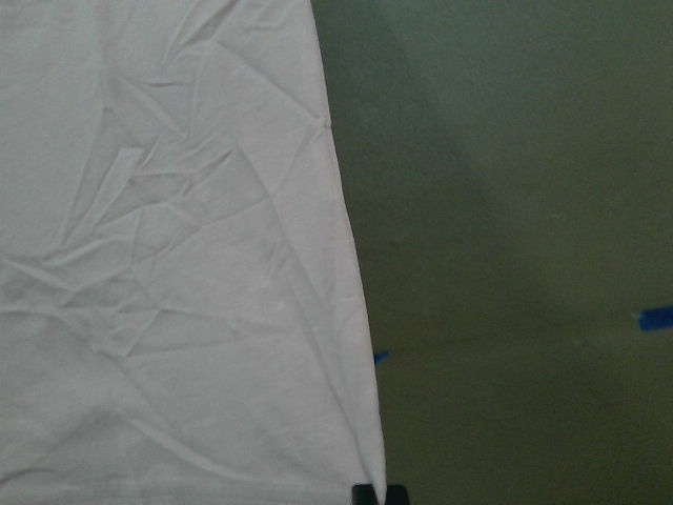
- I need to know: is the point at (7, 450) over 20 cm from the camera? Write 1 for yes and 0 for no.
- 1
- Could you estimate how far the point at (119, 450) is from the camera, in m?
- The camera is 0.254 m from the point at (119, 450).
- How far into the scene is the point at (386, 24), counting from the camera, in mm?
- It's roughly 231 mm from the lens.
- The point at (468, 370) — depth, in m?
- It's about 0.235 m away.
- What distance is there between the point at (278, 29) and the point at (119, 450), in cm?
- The distance is about 22.9 cm.
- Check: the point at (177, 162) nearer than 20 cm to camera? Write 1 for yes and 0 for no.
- 0
